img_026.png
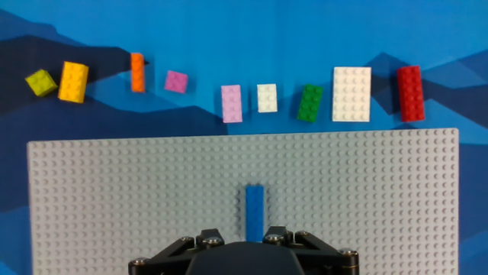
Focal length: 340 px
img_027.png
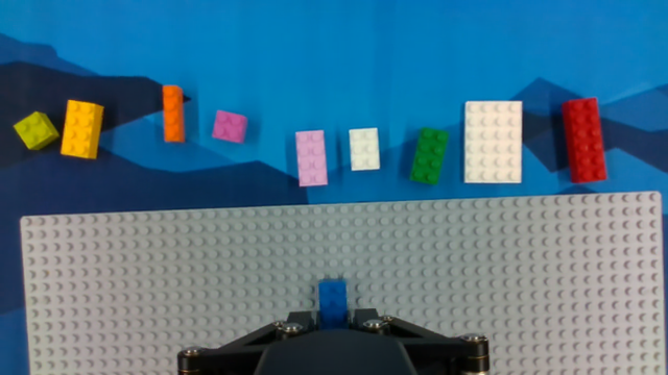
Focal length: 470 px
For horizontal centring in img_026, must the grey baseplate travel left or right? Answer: right
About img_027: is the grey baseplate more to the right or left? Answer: right
